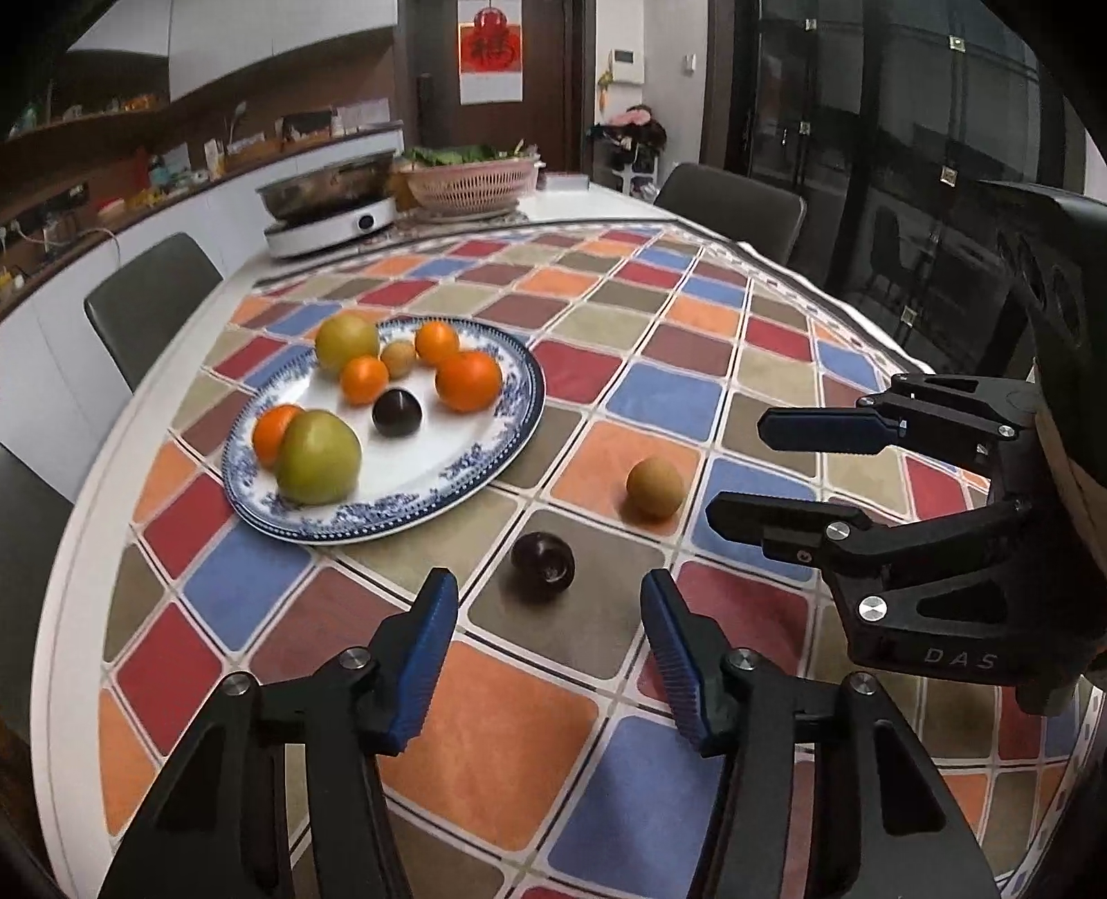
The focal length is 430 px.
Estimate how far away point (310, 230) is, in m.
0.503
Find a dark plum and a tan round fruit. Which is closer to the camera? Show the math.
Dark plum: pixel (544, 561), depth ~ 16.0 cm
Tan round fruit: pixel (654, 488), depth ~ 18.9 cm
Compare the depths: 16.0 < 18.9
Closer: dark plum
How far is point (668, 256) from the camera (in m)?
0.480
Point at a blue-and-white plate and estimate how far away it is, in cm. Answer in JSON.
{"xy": [485, 457], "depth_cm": 21.1}
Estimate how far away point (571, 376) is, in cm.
28.1
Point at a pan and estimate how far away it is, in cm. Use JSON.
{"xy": [333, 208], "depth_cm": 51.9}
